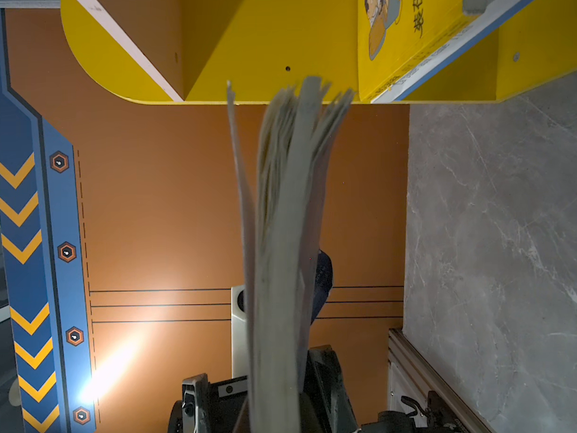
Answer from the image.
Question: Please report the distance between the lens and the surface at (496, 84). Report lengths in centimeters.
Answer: 40.8 cm.

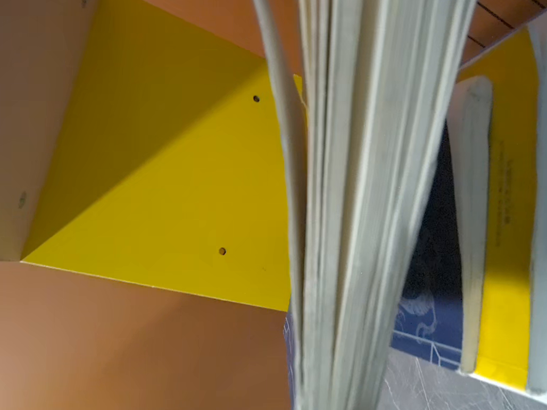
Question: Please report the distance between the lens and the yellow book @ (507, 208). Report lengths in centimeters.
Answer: 14.6 cm.

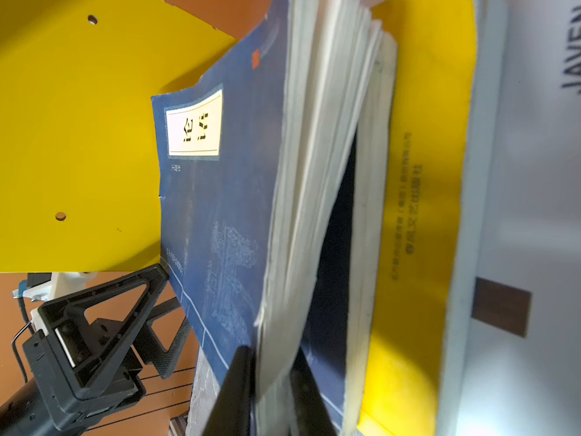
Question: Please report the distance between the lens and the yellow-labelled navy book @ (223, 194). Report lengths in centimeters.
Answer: 12.6 cm.

